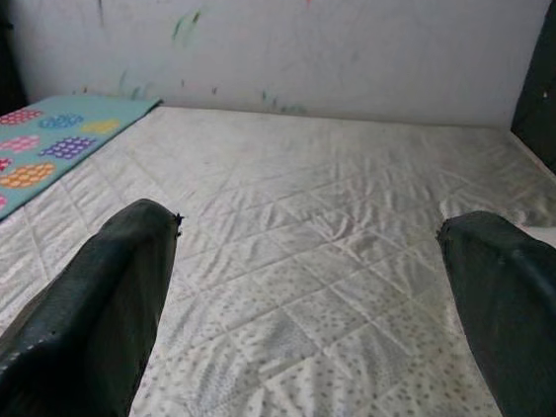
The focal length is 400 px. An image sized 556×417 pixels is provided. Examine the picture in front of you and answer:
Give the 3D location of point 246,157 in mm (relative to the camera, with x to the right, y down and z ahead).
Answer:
(-87, -142, 1122)

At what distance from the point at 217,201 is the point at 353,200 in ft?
1.027

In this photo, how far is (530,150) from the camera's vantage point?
1172 mm

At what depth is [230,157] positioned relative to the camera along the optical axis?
3.675 ft

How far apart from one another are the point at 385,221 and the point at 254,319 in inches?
15.24

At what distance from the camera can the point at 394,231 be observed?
0.840 m

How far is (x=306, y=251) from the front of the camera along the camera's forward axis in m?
0.774

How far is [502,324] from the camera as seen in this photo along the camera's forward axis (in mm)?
78

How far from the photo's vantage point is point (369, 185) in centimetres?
100.3

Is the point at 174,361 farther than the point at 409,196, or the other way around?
the point at 409,196

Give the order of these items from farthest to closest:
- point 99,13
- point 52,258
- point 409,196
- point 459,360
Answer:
point 99,13, point 409,196, point 52,258, point 459,360

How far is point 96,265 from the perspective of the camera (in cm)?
6.8

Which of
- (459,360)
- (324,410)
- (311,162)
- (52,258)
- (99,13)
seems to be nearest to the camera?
(324,410)

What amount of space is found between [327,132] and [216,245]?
660mm

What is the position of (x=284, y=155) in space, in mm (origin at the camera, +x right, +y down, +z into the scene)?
(20, -150, 1142)

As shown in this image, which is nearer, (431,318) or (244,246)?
(431,318)

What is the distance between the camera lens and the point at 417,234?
0.832m

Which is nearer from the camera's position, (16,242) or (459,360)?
(459,360)

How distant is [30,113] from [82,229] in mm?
812

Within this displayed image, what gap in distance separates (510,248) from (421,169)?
106.6 cm

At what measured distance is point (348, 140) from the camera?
1.242m

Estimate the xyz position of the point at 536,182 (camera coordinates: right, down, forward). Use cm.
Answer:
(65.9, -6.7, 102.7)
